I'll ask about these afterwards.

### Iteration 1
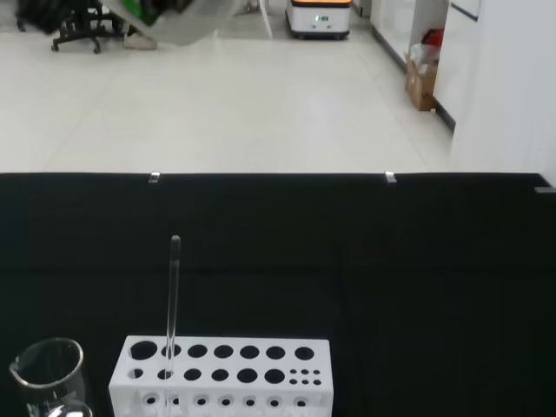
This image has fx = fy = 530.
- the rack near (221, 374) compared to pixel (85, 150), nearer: rack near (221, 374)

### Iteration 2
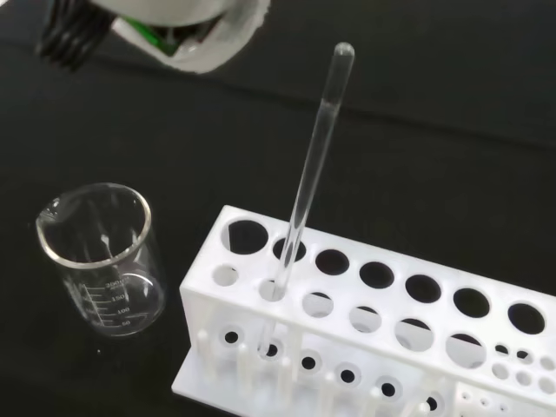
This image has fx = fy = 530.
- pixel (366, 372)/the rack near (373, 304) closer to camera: rack near (373, 304)
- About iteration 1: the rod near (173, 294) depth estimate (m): 0.52
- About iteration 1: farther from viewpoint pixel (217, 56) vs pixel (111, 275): pixel (217, 56)

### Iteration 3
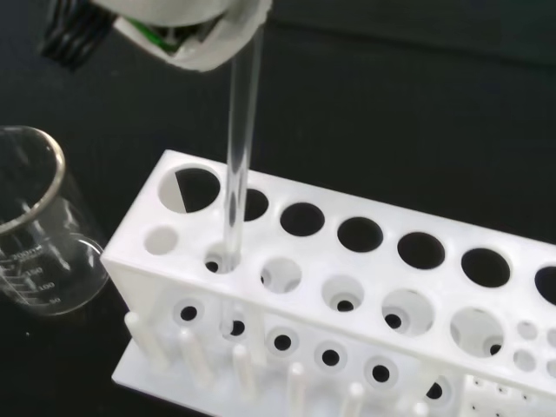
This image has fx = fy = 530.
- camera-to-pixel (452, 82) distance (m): 0.43
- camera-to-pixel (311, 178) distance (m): 0.38

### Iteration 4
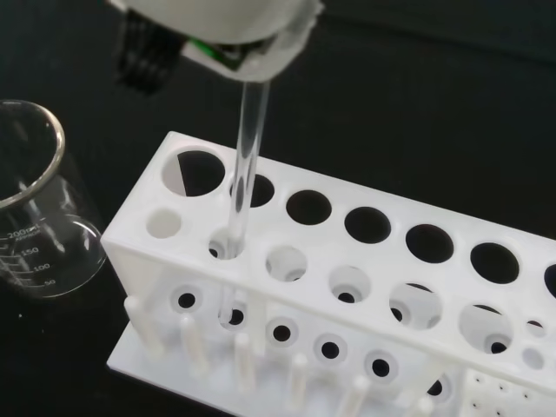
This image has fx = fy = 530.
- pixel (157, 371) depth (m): 0.29
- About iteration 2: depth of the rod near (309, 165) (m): 0.25
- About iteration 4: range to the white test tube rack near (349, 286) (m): 0.31
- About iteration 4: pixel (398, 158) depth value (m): 0.38
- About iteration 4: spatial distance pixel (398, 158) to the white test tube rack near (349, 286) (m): 0.11
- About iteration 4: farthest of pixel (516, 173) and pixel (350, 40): pixel (350, 40)
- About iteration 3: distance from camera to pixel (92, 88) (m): 0.44
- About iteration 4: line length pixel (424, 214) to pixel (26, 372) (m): 0.23
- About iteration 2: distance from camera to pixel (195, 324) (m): 0.35
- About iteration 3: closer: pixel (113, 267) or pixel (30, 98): pixel (113, 267)
